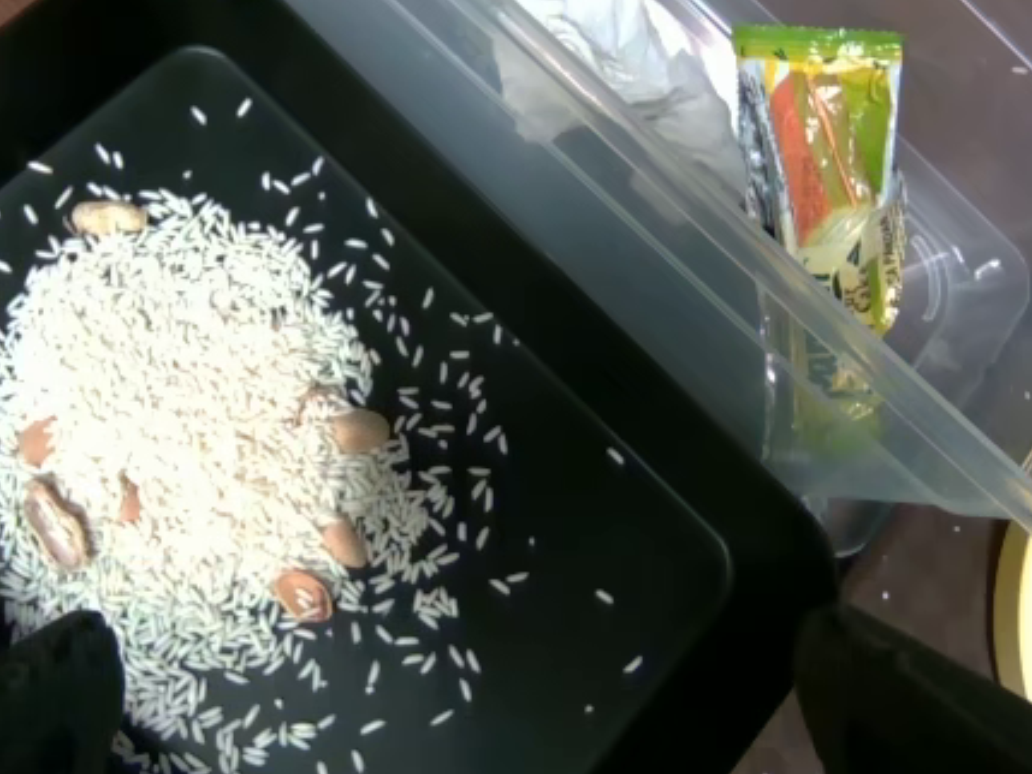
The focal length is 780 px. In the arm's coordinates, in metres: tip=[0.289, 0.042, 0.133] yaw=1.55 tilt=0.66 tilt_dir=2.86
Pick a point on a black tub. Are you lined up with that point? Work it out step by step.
Black tub: at (669, 530)
Going straight down, the gripper lands at: (356, 569)
Error right in the image ≈ 0.099 m
Error up in the image ≈ 0.012 m
Image right, in the arm's axes = (cos(yaw), sin(yaw)) = (cos(1.55), sin(1.55)) = (0.021, 1.000)
Image up, in the arm's axes = (-sin(yaw), cos(yaw)) = (-1.000, 0.021)
Move = error right × image right + error up × image up = 0.099 × (0.021, 1.000) + 0.012 × (-1.000, 0.021) = (-0.010, 0.099) m
Goal = tip + move = (0.289, 0.042) + (-0.010, 0.099) = (0.279, 0.141) m
Distance to move = √((-0.010)² + 0.099²) = 0.100 m
Lined up (within 0.02 m)? 0.100 ≥ 0.02, so no
